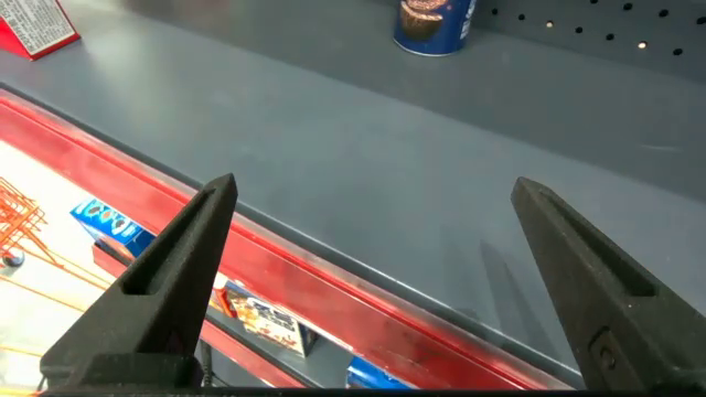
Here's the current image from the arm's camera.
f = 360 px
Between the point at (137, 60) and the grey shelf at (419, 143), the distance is 9.6 inches.
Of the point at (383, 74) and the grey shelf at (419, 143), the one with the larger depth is the point at (383, 74).
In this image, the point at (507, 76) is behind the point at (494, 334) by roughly 5.0 inches.
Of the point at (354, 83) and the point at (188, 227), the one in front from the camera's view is the point at (188, 227).
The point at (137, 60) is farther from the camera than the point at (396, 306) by 4.4 inches.
